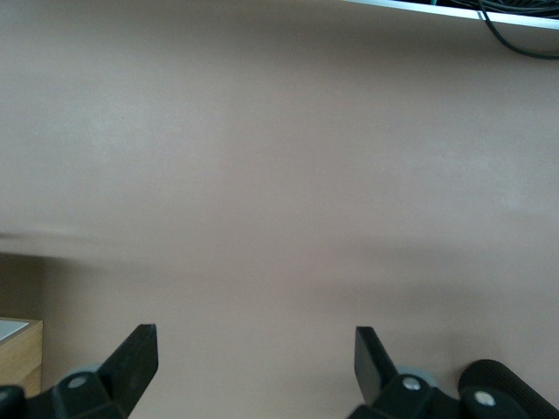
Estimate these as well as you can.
In this image, is point [308, 71] over 40 cm away from the camera? Answer in JSON.

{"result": true}

Distance of point [418, 322] from the lens (centimetres)? Answer in JSON.

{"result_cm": 55.6}

Say the depth of point [138, 165]. Report lengths in centimetres. Answer in JSON.

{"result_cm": 52.4}

